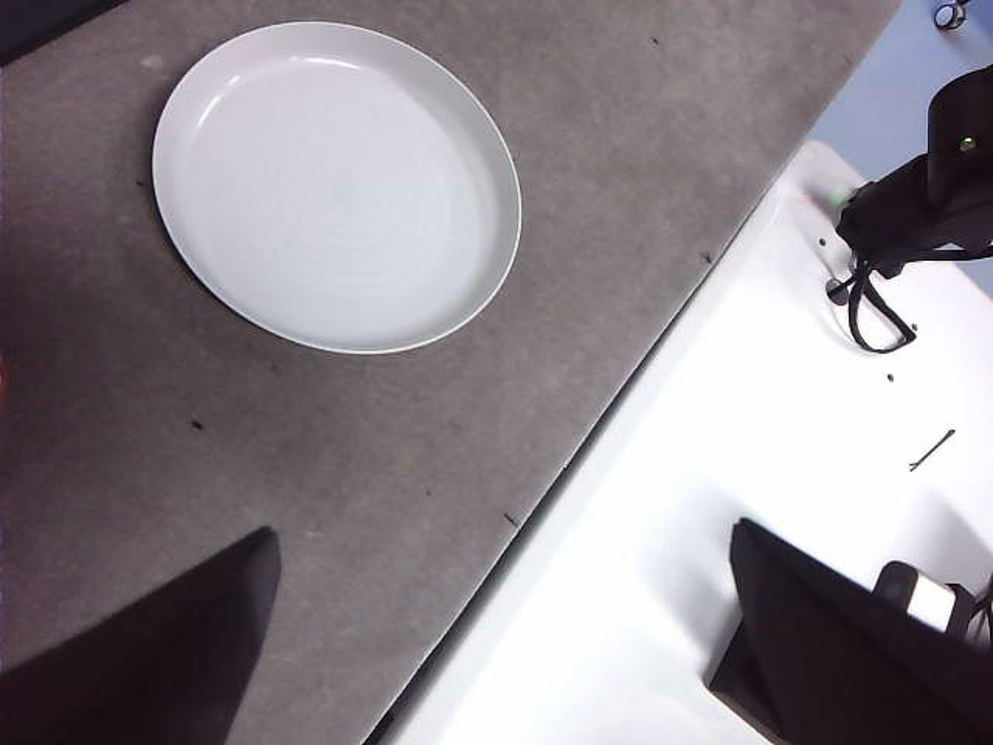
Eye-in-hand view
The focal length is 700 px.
Would the gripper still be short of the white plate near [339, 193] after advancing 680mm in the direction it points? Reply YES or NO.
NO
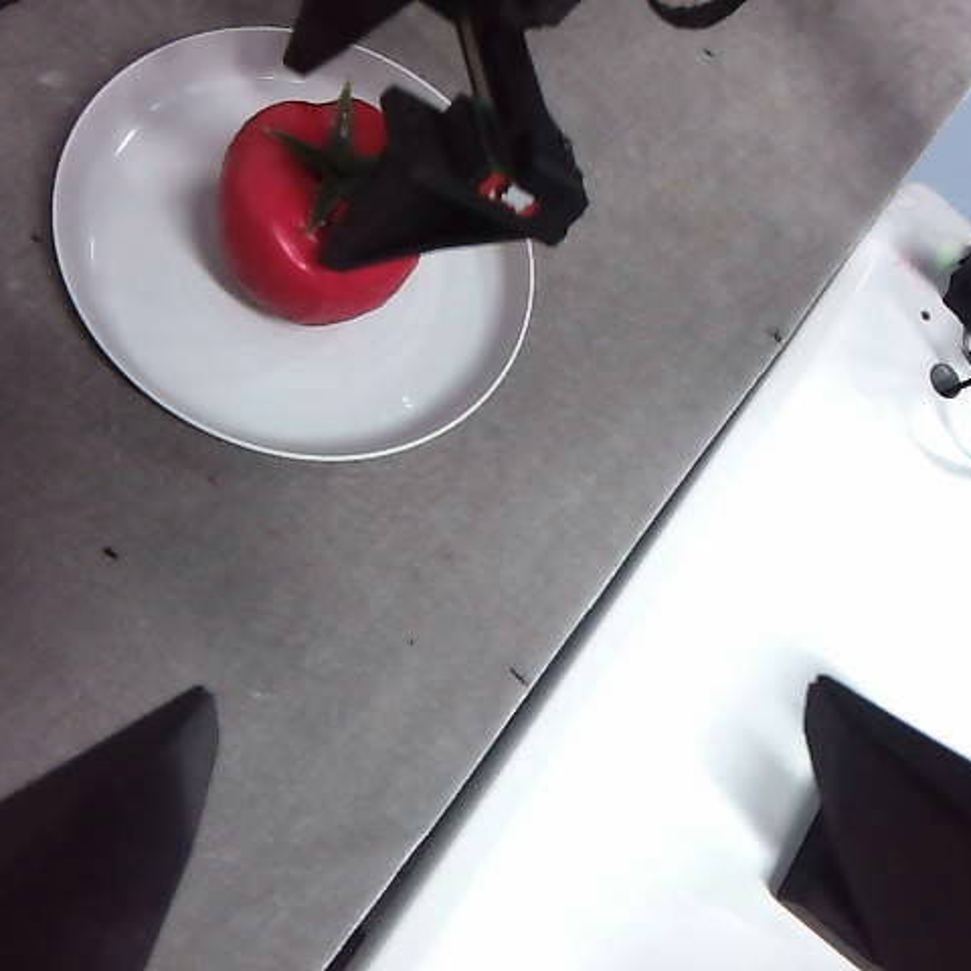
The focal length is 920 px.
Would the gripper still be short of the white plate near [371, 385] after advancing 100mm in the direction it points? Reply YES or NO.
YES
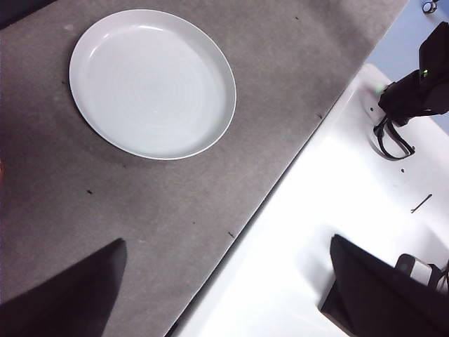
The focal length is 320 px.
Would the gripper still be short of the white plate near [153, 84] after advancing 600mm in the direction it points? Reply YES or NO.
NO
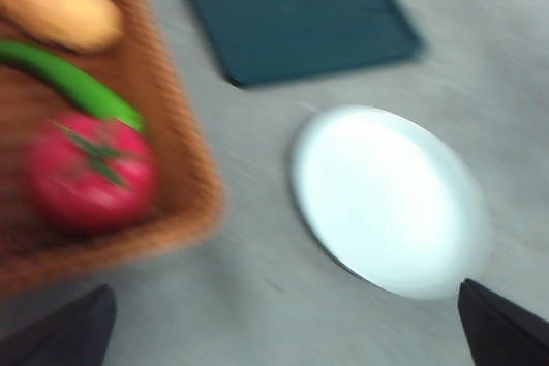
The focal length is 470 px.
Would the gripper still be short of the tomato after advancing 70mm in the direction it points? Reply YES or NO.
YES
